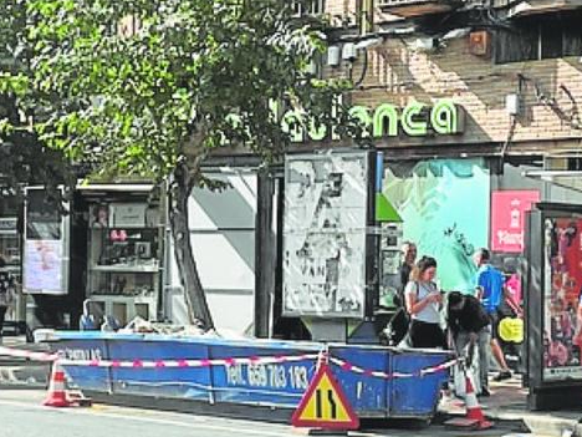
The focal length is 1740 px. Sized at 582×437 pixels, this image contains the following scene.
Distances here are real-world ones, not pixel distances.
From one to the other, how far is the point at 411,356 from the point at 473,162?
907 cm

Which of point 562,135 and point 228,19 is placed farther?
point 562,135

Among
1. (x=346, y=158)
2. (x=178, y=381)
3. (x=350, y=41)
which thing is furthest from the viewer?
(x=350, y=41)

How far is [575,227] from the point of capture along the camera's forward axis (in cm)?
1927

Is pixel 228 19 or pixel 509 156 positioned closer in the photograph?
pixel 228 19

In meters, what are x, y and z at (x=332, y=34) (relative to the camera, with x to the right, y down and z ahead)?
(0.66, -2.94, 27.82)

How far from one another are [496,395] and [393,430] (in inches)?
170

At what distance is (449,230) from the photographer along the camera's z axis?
26221 mm

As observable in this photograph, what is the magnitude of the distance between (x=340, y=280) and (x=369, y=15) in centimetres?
564

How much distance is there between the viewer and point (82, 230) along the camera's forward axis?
3096 cm

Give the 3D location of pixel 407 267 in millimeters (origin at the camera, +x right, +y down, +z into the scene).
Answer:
(1502, 627, 22795)

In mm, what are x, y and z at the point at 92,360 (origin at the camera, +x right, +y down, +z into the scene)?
(-2233, 1600, 19545)

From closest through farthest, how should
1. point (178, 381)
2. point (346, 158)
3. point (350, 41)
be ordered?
1. point (178, 381)
2. point (346, 158)
3. point (350, 41)

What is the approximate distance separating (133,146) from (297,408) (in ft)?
17.7

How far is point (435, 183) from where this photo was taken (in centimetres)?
2645

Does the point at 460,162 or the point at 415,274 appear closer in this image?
the point at 415,274

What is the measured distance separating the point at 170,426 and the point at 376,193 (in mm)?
7010

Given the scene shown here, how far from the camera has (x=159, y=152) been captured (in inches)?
846

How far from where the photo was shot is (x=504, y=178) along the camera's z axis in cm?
2574

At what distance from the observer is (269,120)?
2187 centimetres

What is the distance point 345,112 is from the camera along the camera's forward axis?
22770 mm

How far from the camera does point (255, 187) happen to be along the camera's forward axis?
89.9ft

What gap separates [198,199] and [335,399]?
11778mm
